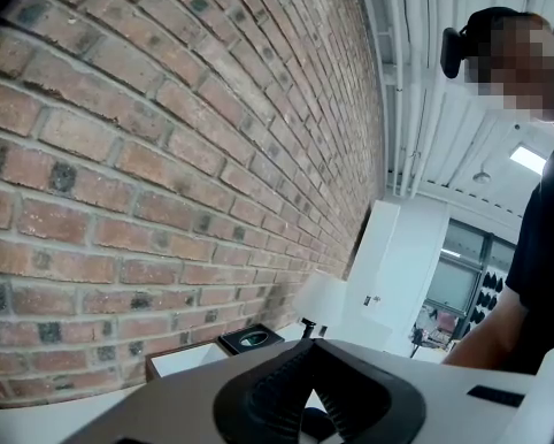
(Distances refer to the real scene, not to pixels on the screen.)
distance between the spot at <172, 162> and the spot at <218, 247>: 21.0 centimeters
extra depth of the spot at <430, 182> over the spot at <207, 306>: 181.9 centimeters
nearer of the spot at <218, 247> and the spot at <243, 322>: The spot at <218, 247>
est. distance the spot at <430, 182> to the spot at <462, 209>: 73.9 centimeters
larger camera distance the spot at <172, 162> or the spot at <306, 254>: The spot at <306, 254>
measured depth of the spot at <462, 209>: 190.8 centimeters
